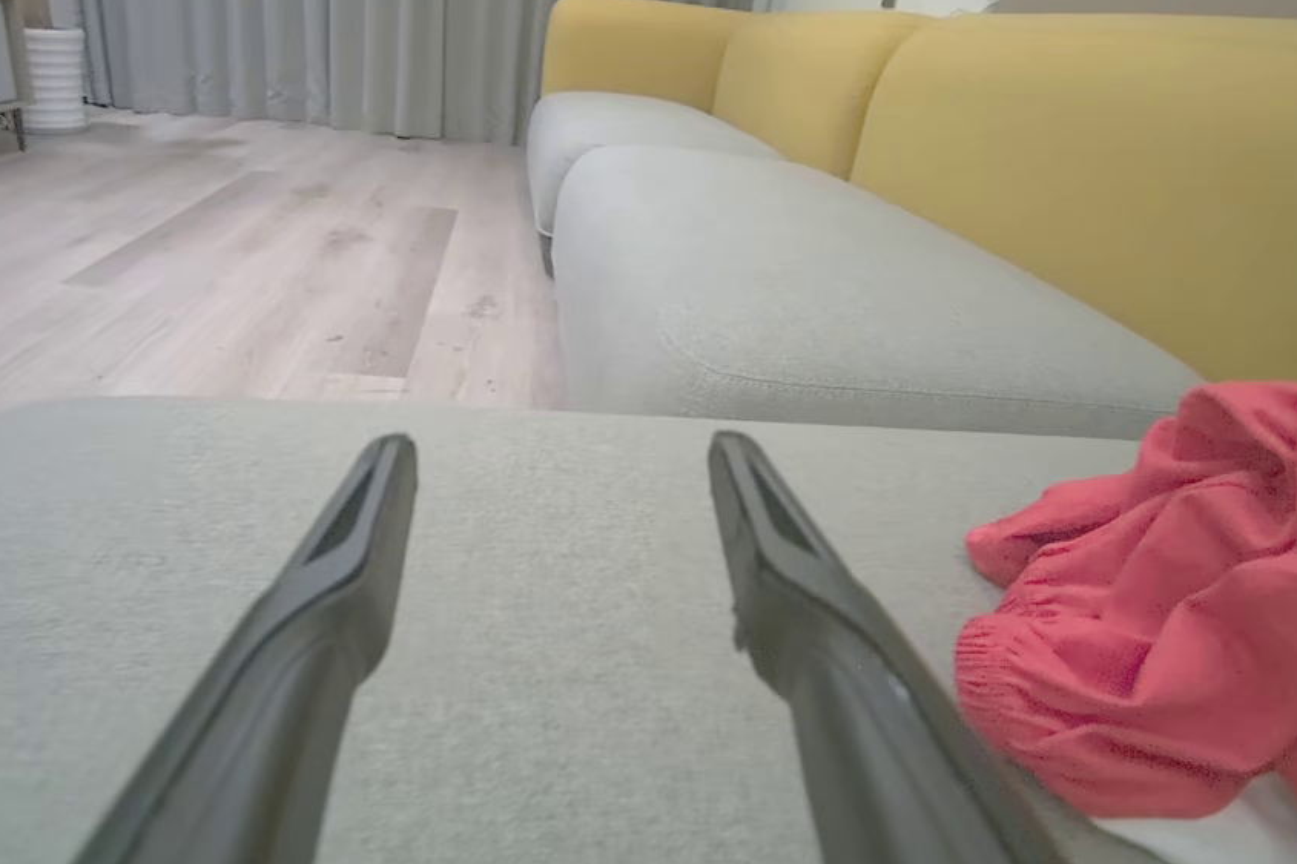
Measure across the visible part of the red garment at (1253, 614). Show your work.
Real span ≈ 12.2 cm
Endpoints: (1219, 809), (1295, 385)
Span in the image = √((1295 − 1219)² + (809 − 385)²) = 431 px
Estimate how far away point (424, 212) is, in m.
2.247
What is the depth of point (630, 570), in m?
0.292
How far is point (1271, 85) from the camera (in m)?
0.714
